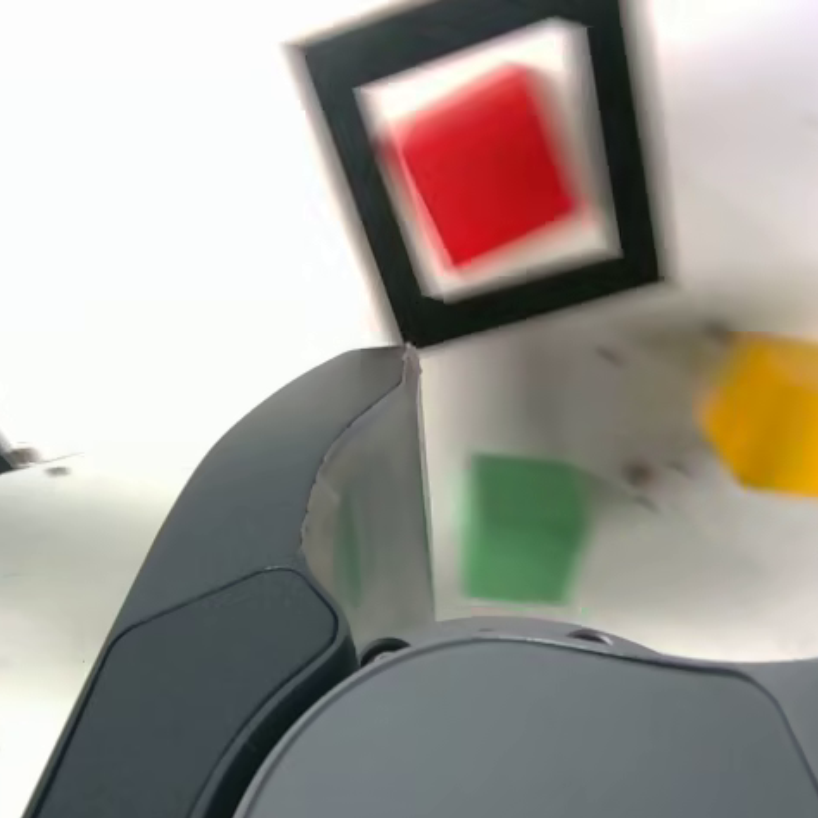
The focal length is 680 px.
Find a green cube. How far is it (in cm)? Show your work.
Location: (525, 527)
Endpoints: (520, 601), (534, 459)
Span in pixels = √((534 - 520)² + (601 - 459)²) = 143 px
Physical span ≈ 5.6 cm
Distance from the camera = focal length · physical span / span in pixels = 680 · 5.6 / 143 = 26.6 cm
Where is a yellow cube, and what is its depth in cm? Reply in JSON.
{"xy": [796, 418], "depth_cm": 20.5}
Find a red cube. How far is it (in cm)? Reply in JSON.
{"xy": [485, 163], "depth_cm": 17.2}
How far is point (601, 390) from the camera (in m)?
0.25
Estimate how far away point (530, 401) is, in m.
0.26
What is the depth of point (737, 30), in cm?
18.8
